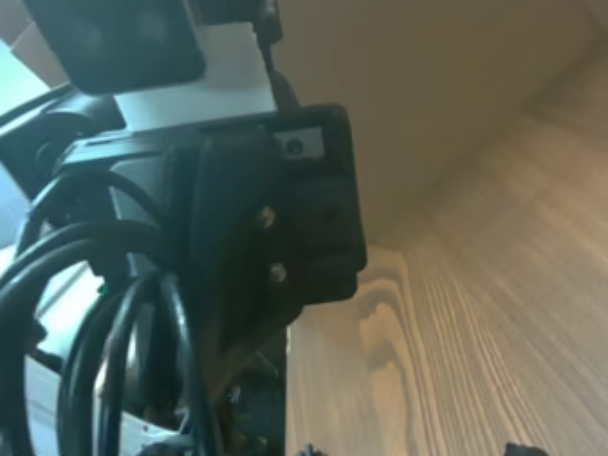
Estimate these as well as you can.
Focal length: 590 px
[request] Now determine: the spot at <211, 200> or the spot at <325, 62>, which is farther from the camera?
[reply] spot at <325, 62>
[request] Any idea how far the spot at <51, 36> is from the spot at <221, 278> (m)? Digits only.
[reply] 0.08
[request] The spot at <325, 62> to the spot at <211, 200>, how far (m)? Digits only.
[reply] 0.74
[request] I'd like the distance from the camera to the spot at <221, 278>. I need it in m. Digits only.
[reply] 0.16
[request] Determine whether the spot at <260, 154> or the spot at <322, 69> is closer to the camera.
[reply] spot at <260, 154>
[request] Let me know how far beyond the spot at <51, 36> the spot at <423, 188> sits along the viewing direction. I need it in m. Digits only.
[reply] 0.75
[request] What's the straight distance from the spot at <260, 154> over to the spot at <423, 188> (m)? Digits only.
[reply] 0.77
